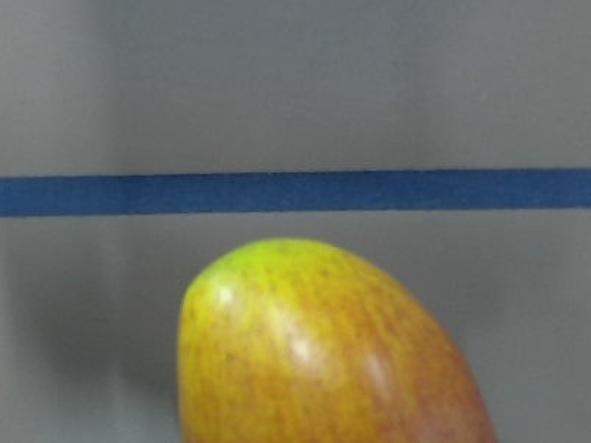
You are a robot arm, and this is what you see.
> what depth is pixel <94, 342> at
0.167 meters.
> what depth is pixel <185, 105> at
0.165 meters.
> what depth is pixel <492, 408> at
0.176 meters.
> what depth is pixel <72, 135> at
0.163 meters.
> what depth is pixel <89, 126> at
0.164 meters.
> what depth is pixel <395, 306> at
0.134 meters.
